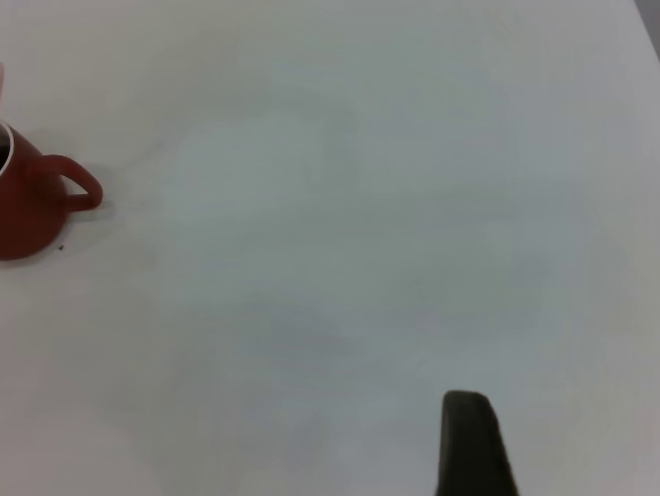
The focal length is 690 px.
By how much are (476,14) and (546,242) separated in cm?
24.1

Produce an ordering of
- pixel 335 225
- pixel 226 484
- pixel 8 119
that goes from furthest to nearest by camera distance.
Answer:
pixel 8 119
pixel 335 225
pixel 226 484

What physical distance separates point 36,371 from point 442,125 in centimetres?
37.1

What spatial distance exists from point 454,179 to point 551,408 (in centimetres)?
19.2

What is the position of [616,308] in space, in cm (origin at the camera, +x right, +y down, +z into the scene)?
(20.2, 4.3, 48.9)

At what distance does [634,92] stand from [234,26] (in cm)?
36.2

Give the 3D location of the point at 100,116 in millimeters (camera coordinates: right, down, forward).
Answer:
(-204, -117, 620)

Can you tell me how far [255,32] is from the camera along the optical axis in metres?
0.651

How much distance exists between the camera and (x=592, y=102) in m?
0.575

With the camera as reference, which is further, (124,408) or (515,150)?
(515,150)

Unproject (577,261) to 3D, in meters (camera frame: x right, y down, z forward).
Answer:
(0.183, 0.010, 0.509)

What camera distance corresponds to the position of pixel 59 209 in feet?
1.831

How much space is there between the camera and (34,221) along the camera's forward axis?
53.5 cm

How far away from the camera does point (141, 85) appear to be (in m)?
0.633

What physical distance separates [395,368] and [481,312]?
0.075 metres

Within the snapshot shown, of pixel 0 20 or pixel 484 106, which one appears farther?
pixel 0 20

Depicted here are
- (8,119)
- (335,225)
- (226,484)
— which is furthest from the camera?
(8,119)

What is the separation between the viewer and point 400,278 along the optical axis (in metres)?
0.516

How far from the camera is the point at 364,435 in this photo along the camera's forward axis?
0.464m

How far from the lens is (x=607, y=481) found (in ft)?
1.428

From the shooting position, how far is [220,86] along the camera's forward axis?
2.045ft

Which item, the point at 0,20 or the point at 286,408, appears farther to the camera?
the point at 0,20

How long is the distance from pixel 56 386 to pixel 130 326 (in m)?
0.066
